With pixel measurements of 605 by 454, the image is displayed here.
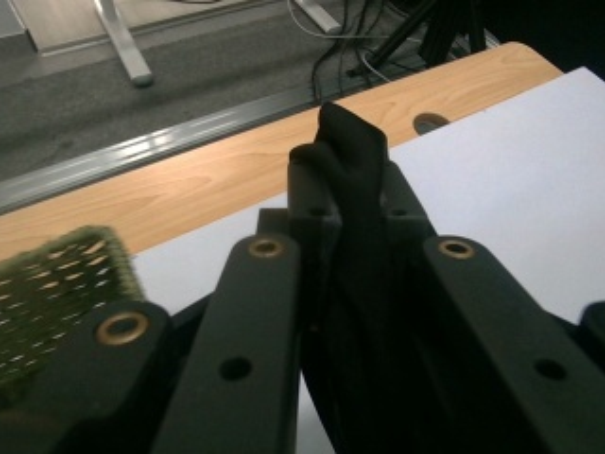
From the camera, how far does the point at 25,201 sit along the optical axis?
1.086m

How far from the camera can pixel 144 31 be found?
1527mm

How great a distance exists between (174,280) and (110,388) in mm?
273

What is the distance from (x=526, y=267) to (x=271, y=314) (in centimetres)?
35.5

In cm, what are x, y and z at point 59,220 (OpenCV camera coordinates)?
(-21.1, -0.6, 35.8)

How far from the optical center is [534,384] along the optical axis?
0.050m

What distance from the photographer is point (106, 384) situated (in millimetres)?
53

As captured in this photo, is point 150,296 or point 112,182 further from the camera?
point 112,182

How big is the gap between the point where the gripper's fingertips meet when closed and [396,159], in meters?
0.321

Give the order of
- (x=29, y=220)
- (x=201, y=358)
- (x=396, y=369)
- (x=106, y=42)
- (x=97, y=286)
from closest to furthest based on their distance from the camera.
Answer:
(x=201, y=358) → (x=396, y=369) → (x=97, y=286) → (x=29, y=220) → (x=106, y=42)

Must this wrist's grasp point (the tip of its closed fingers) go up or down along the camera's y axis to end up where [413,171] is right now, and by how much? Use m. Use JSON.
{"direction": "up", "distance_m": 0.051}

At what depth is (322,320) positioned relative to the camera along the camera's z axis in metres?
0.086

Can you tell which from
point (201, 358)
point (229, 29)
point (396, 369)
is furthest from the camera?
point (229, 29)

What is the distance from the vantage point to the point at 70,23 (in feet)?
4.935

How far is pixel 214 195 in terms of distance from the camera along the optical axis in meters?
0.389

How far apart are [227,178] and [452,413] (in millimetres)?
358

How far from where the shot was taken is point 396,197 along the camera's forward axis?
9.8cm

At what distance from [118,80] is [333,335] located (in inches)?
59.48

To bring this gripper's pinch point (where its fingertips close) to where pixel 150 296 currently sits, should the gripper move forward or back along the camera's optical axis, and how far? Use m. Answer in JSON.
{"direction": "forward", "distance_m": 0.199}

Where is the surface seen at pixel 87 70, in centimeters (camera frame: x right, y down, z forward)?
(-71.7, -52.2, 137.7)

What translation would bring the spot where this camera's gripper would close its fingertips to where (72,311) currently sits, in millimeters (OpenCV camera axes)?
(-135, 52, 123)

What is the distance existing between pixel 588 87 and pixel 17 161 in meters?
1.325

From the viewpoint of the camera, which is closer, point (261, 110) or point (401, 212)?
point (401, 212)

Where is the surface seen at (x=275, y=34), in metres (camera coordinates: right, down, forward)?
(-0.106, -0.747, 1.595)

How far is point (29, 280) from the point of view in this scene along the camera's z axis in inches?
7.86

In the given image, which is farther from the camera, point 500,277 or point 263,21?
point 263,21

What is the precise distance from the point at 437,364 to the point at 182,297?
26.3 cm
